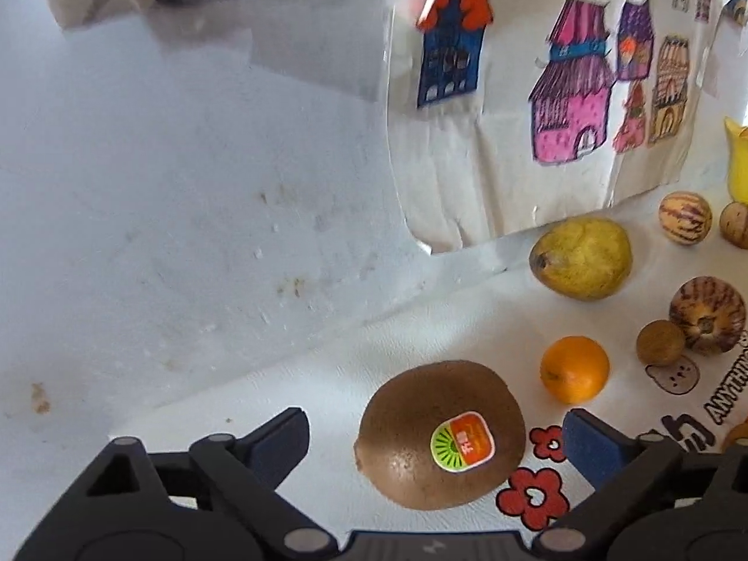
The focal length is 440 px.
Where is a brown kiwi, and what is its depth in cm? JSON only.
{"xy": [406, 413], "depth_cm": 14.5}
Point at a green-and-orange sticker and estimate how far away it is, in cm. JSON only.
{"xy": [461, 443], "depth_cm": 13.8}
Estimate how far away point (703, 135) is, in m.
0.40
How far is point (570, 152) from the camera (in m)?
0.27
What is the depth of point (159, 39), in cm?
11.1
